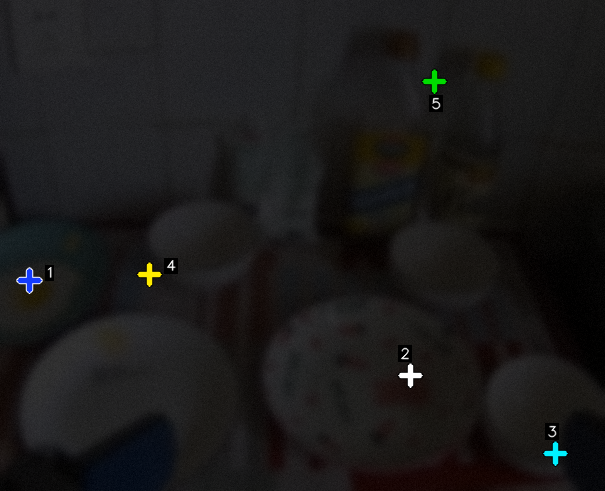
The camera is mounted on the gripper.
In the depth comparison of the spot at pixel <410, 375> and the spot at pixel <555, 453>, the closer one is the spot at pixel <555, 453>.
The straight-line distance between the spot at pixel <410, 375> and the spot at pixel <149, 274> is 308 millimeters.
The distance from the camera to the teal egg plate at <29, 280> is 627 millimeters.
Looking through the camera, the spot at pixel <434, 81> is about 628 millimeters away.
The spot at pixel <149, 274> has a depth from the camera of 655 millimeters.
